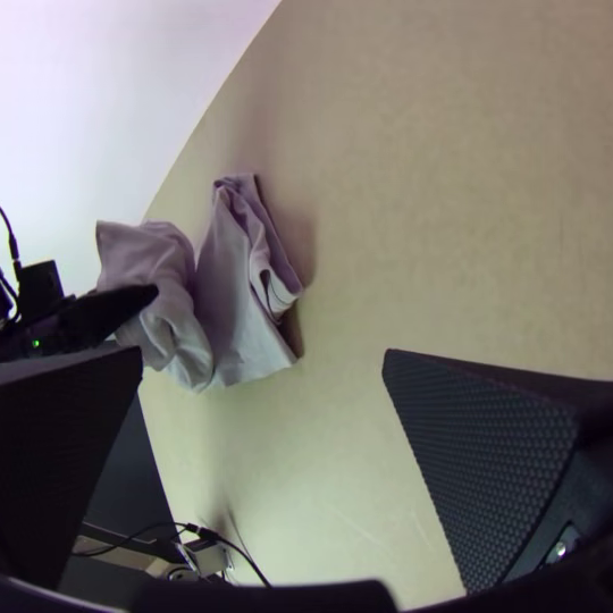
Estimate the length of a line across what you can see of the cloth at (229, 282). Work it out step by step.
Physical size: about 16.5 cm
Edge pixels: (137, 315), (288, 261)
Size in pixels = sqrt((288 - 137)^2 + (315 - 261)^2) = 160 px
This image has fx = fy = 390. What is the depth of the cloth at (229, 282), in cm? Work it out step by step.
Distance = focal length * physical size / size in pixels = 390 * 16.5 / 160 = 40.2 cm
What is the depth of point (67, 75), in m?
0.402
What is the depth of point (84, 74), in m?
0.411
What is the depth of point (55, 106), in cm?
44.0
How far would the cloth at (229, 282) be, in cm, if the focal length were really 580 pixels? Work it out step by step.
Distance = focal length * physical size / size in pixels = 580 * 16.5 / 160 = 59.8 cm
